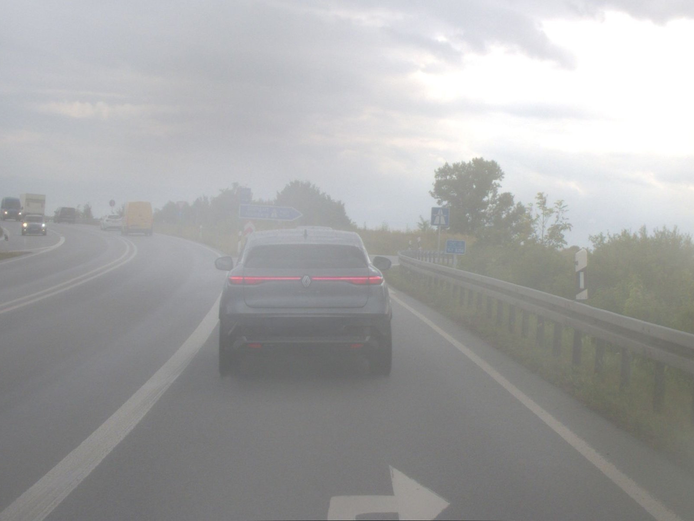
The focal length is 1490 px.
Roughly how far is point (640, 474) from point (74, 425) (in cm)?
439

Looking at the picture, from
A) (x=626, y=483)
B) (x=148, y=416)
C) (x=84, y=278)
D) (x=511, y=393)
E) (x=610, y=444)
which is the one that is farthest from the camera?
(x=84, y=278)

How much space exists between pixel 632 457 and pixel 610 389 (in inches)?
138

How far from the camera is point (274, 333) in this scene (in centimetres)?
1391

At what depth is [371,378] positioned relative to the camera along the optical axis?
13.9 metres

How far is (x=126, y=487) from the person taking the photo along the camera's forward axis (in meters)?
8.70

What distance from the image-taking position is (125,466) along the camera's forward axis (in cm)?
961

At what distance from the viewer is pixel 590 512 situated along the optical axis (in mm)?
7929

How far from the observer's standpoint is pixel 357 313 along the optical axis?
45.7 feet

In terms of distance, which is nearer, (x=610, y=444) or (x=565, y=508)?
(x=565, y=508)

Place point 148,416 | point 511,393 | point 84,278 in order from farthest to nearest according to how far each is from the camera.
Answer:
point 84,278 → point 511,393 → point 148,416

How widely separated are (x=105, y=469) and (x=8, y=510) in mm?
1294

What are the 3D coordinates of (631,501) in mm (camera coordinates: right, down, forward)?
(1596, 1343, 8322)

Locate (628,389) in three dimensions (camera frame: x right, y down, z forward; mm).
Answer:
(2722, 1242, 14356)

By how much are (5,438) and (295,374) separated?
3.80 metres

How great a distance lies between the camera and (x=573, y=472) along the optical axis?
30.4 feet

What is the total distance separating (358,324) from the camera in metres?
13.9

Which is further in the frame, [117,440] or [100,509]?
[117,440]

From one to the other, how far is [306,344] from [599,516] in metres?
6.22

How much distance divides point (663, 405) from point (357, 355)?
2.85 metres

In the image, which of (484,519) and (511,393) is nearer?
(484,519)

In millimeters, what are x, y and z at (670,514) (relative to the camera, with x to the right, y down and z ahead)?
(1728, 1346, 7923)

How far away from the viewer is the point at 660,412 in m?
12.9
